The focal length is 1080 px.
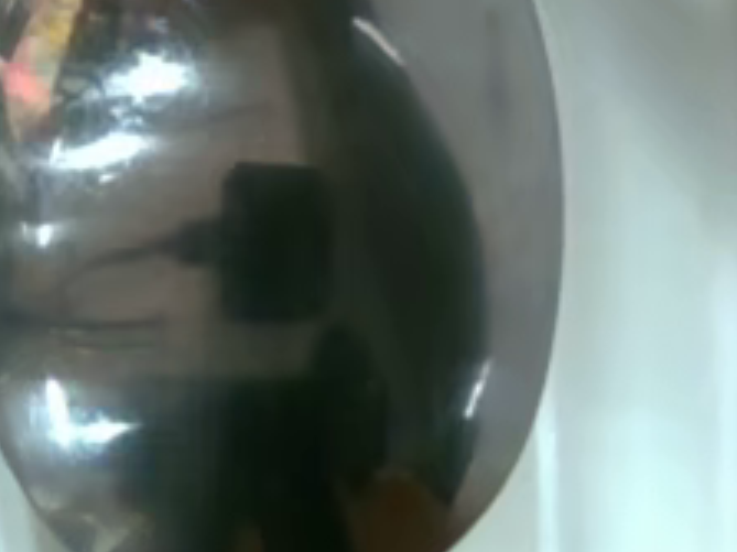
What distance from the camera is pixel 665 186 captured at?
196 millimetres

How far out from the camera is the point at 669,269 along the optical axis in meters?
0.20

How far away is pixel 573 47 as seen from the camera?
18.7cm

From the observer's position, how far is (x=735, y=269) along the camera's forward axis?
20.3 centimetres

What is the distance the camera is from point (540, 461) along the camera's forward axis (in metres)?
0.20

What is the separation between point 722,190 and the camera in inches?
7.83

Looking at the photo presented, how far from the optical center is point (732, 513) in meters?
0.21
